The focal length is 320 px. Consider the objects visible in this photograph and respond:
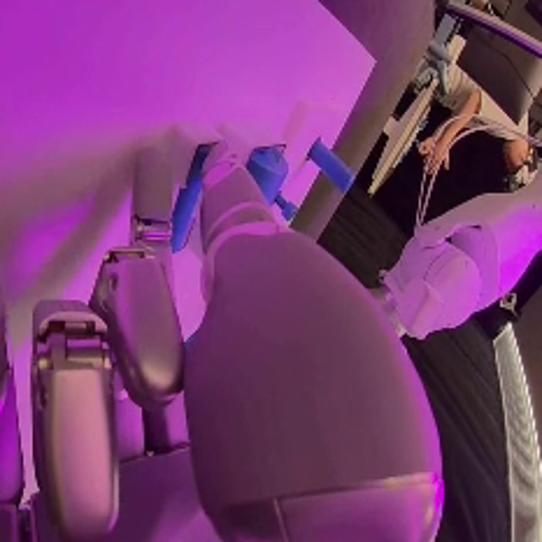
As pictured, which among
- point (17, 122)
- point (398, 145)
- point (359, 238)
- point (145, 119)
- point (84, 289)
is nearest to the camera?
point (17, 122)

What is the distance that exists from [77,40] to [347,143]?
1.314 feet

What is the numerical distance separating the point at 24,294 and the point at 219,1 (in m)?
0.117

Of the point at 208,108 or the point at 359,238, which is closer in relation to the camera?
the point at 208,108

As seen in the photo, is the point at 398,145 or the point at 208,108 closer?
the point at 208,108

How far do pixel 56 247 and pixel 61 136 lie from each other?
0.039 m

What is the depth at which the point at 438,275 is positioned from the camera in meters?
0.360

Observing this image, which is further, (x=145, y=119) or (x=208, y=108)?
(x=208, y=108)

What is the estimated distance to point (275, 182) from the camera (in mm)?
158

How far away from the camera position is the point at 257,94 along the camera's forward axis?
0.156 meters

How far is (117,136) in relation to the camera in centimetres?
9.5

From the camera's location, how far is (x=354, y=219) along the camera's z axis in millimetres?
2094

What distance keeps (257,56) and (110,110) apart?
8.0cm

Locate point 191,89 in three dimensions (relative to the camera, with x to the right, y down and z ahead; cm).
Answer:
(-2.9, -5.8, 11.4)

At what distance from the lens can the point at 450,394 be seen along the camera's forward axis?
1.700 m

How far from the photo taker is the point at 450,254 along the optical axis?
0.366m

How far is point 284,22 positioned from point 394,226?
6.997ft

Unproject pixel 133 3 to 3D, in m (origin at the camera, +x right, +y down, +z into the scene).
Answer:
(-0.036, -0.063, 0.072)

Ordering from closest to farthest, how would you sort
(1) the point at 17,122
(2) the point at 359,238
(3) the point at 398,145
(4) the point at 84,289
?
(1) the point at 17,122 → (4) the point at 84,289 → (3) the point at 398,145 → (2) the point at 359,238

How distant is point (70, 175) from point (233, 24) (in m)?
0.080

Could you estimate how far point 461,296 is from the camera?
0.361 meters

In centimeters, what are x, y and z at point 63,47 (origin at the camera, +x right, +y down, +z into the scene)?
(-5.1, -4.8, 6.1)

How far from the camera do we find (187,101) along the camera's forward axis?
0.116m
